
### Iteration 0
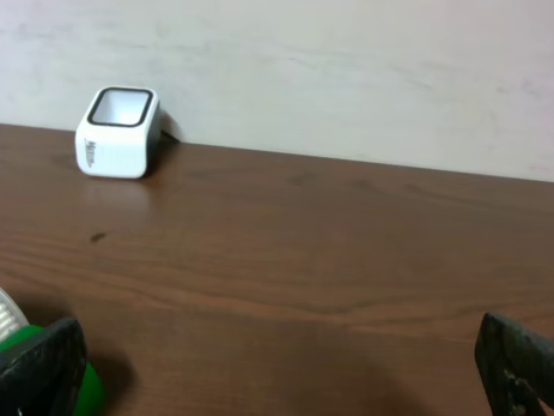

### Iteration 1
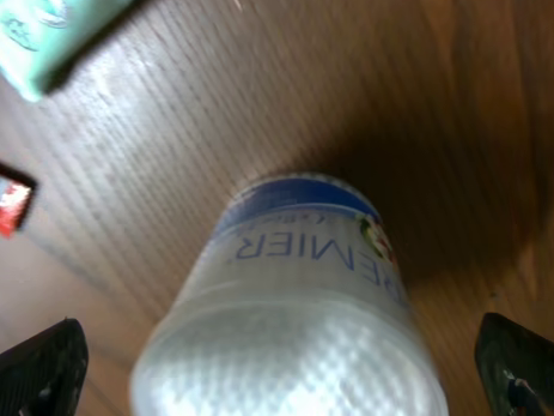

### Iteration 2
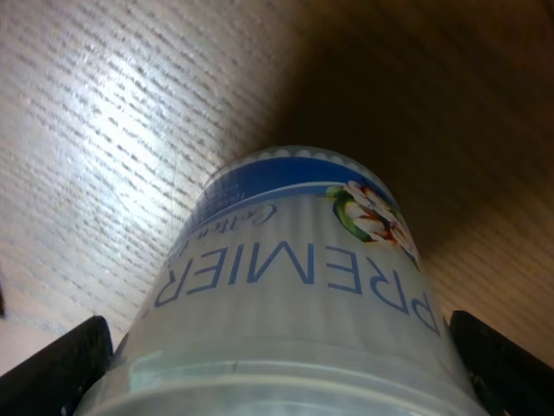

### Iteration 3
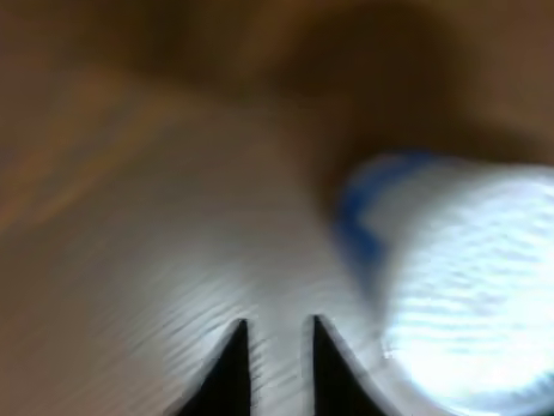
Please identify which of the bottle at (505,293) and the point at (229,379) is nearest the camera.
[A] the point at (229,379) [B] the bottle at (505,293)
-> A
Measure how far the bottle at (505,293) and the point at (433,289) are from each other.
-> 2.2 cm
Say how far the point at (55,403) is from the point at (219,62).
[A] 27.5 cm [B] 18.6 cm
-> B
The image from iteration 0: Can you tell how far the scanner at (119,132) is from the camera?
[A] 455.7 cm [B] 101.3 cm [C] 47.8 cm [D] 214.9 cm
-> C
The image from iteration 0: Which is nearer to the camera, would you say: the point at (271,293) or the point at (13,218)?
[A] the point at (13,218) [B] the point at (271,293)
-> B
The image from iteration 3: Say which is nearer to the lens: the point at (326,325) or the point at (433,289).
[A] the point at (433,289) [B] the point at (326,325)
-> A
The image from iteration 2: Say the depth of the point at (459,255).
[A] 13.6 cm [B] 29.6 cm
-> A
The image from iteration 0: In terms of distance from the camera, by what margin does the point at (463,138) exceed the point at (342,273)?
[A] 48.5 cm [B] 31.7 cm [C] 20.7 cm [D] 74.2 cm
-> C
